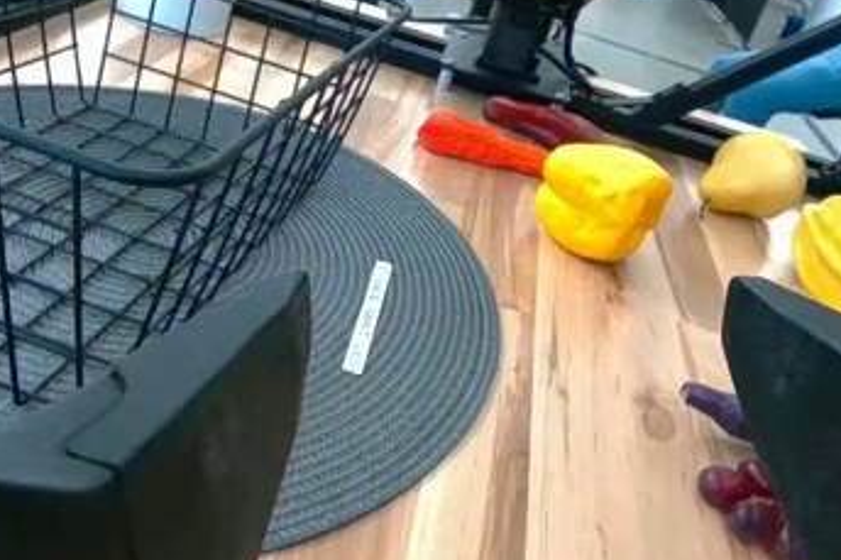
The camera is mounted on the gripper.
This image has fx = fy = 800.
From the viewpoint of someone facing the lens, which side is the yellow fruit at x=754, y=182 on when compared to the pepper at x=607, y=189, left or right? Left.
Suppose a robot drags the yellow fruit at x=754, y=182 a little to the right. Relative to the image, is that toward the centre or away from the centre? Away from the centre.
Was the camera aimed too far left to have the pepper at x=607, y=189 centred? Yes.
